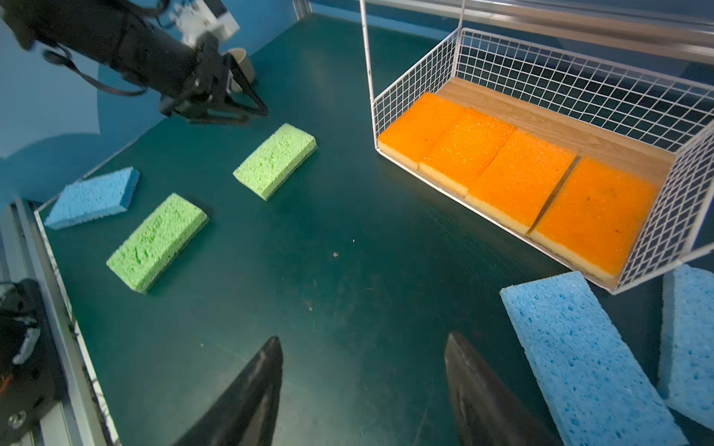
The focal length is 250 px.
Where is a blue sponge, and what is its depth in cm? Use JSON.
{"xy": [606, 404], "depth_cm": 19.2}
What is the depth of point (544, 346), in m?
0.216
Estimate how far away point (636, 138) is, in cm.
30.8
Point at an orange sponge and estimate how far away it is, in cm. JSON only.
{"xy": [588, 228], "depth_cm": 24.1}
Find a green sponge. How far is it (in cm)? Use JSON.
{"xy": [145, 254], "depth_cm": 32.5}
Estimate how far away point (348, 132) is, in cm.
41.6
